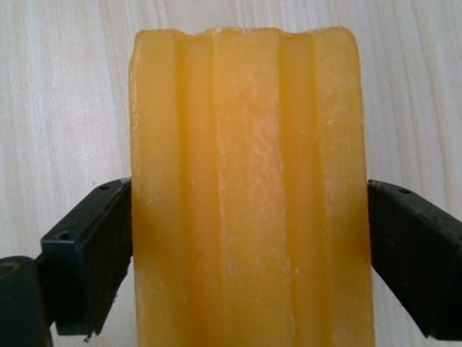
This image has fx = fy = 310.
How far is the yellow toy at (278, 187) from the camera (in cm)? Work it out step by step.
True size ≈ 6.2 cm
Opposite edges: (132, 192), (365, 185)
Size in the image = √((365 − 132)² + (192 − 185)²) = 233 px
Depth = focal length × true size / size in the image = 310 × 6.2 / 233 = 8.2 cm
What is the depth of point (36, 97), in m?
0.17
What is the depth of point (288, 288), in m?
0.08
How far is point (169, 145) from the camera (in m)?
0.08
